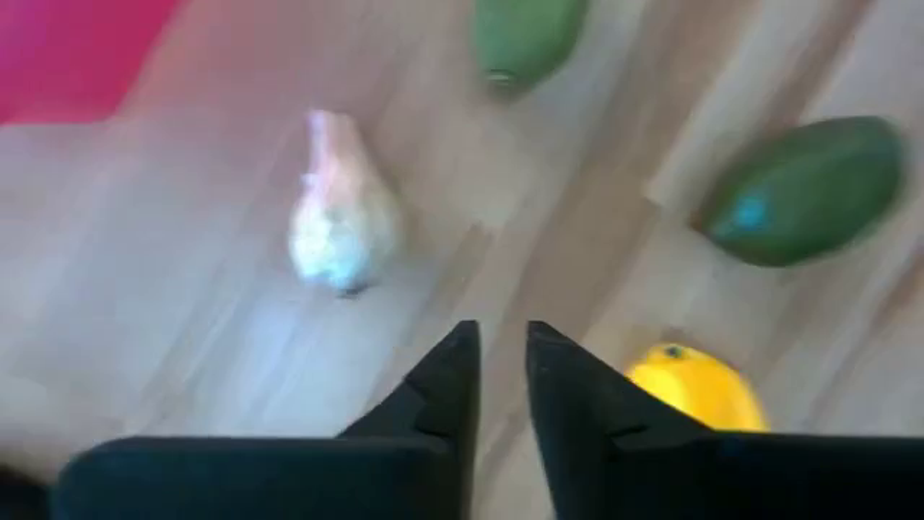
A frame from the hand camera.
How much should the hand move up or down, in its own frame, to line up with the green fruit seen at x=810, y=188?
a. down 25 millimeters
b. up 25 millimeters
b
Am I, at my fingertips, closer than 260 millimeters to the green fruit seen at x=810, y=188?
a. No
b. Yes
b
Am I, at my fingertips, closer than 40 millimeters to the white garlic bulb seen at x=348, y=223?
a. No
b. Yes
a
